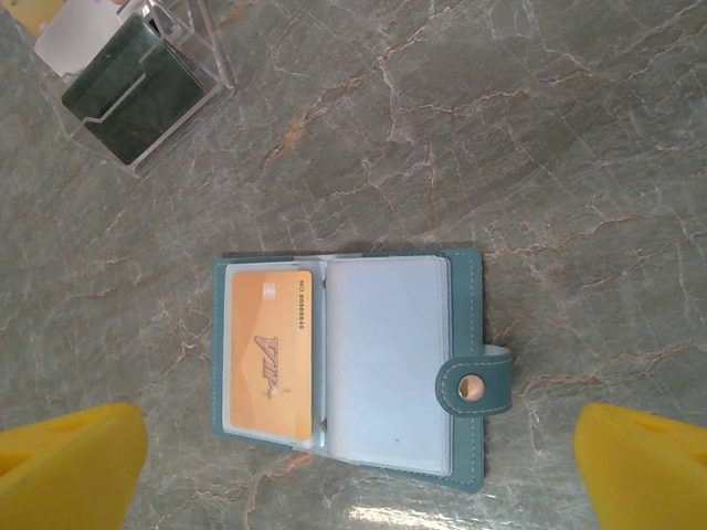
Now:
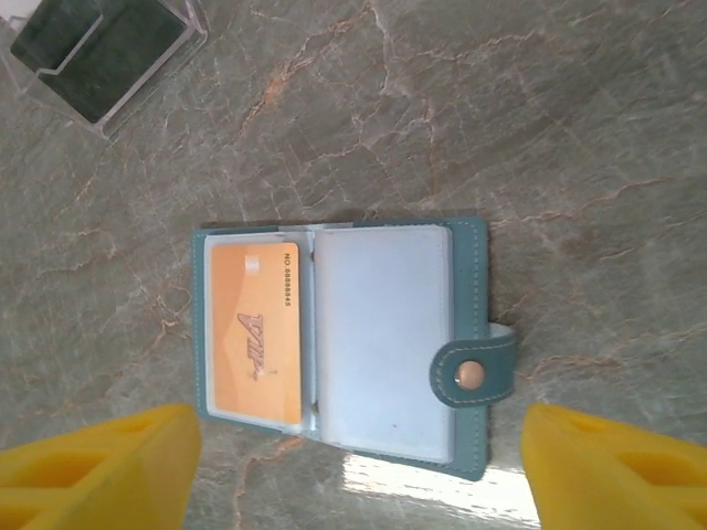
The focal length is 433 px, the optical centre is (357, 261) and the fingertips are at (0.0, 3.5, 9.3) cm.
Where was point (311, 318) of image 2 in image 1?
[323, 340]
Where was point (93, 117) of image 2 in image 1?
[127, 159]
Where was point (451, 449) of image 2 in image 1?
[450, 462]
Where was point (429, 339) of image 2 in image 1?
[431, 359]
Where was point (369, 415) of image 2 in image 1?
[374, 431]
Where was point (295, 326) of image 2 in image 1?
[307, 347]
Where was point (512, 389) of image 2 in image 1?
[510, 403]
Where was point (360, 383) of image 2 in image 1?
[367, 400]
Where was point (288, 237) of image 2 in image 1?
[303, 266]
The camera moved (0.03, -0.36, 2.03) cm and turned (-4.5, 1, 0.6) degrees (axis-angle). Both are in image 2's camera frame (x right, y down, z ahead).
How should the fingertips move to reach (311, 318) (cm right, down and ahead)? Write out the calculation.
Same point in image 1: (323, 340)
Lens distortion: small
Corrected for the turn = (323, 340) rotated by (4.5, -1, -0.6) degrees = (316, 306)
Shift in y = 306 − 318 = -12 px
Pixels from centre = 306 − 261 = 45 px
Depth = (focal length × move down − pixels from centre × move ahead) / shift = (433 × (-0.36) − 45 × 2.03) / (-12) = (-155.88 − 91.35) / (-12) = -247.23 / (-12) = 20.6 cm
Right of the camera = (x − centre x) × depth / focal length = (311 − 357) × 20.6 / 433 = -2.2 cm
Down from the camera = (y − centre y) × depth / focal length = (318 − 261) × 20.6 / 433 = 2.7 cm
From the fingertips = (right, down, depth) − fingertips = (-2.2, 2.7, 20.6) − (0.0, 3.5, 9.3) = (-2.2, -0.8, 11.3) cm
If I closed now, would that point be between the fingertips? no
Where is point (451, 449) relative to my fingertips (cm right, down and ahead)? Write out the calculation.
Same point in image 1: (450, 462)
Lens distortion: small
Corrected for the turn = (450, 462) rotated by (4.5, -1, -0.6) degrees = (441, 421)
Shift in y = 421 − 449 = -28 px
Pixels from centre = 421 − 261 = 160 px
Depth = (focal length × move down − pixels from centre × move ahead) / shift = (433 × (-0.36) − 160 × 2.03) / (-28) = (-155.88 − 324.8) / (-28) = -480.68 / (-28) = 17.2 cm
Right of the camera = (x − centre x) × depth / focal length = (451 − 357) × 17.2 / 433 = 3.7 cm
Down from the camera = (y − centre y) × depth / focal length = (449 − 261) × 17.2 / 433 = 7.5 cm
From the fingertips = (right, down, depth) − fingertips = (3.7, 7.5, 17.2) − (0.0, 3.5, 9.3) = (3.7, 4.0, 7.9) cm
If I closed now, would that point be between the fingertips? no
